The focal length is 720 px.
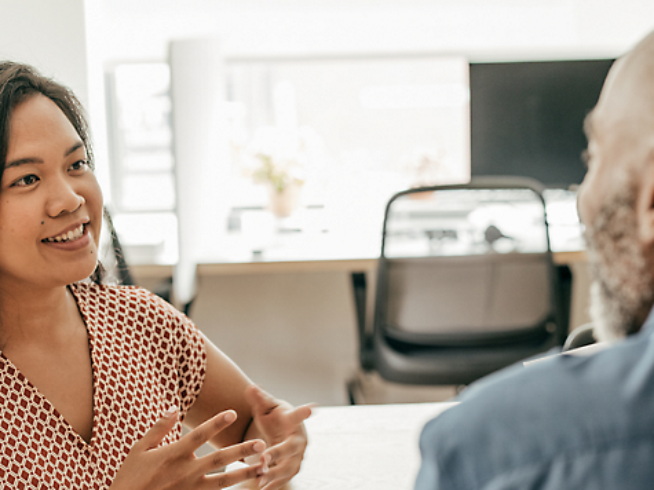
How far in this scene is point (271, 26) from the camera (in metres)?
3.74

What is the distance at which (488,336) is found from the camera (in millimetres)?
1868

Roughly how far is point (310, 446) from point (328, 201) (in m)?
2.37

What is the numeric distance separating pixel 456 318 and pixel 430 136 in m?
1.95

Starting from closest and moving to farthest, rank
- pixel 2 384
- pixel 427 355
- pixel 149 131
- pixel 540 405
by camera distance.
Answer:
pixel 540 405
pixel 2 384
pixel 427 355
pixel 149 131

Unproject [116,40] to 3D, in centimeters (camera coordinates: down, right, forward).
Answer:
(-100, -103, 360)

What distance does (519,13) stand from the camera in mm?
3596

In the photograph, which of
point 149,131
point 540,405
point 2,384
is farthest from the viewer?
point 149,131

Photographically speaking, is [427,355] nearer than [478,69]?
Yes

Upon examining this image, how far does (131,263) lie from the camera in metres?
2.27

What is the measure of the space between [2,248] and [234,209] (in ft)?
7.41

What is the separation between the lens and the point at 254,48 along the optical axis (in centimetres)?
377

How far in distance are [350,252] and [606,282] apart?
74.4 inches

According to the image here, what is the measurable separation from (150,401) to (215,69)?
5.08 feet

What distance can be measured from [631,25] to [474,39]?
776 mm

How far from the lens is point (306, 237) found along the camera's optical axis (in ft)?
8.80

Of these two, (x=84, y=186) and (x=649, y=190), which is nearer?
(x=649, y=190)

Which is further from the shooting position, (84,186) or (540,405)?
(84,186)

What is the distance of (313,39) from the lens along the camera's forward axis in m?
3.72

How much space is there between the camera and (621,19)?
3.24 m

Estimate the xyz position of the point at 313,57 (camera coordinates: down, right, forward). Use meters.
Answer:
(-0.76, -0.05, 2.93)

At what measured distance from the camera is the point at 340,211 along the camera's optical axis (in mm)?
3109

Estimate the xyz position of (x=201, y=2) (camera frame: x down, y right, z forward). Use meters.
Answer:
(-1.24, -0.63, 3.70)
